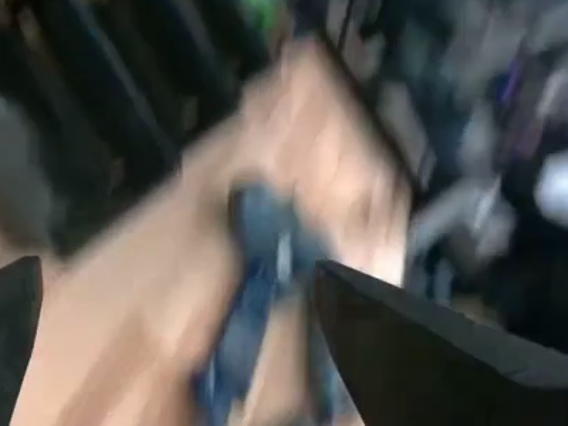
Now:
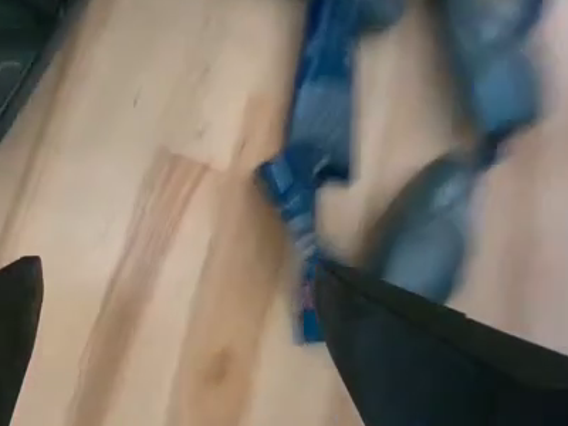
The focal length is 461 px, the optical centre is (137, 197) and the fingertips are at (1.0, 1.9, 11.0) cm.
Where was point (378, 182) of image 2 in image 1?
[254, 420]
